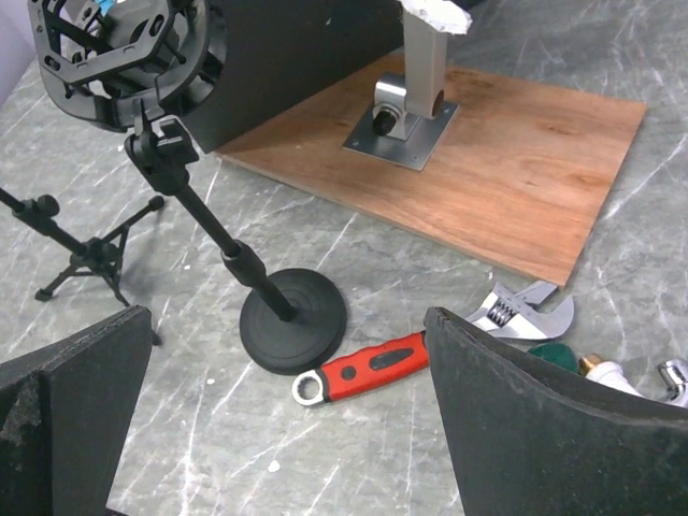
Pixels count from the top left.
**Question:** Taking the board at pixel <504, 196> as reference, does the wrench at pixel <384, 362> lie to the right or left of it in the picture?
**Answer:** left

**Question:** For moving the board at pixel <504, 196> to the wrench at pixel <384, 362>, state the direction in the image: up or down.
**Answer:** down

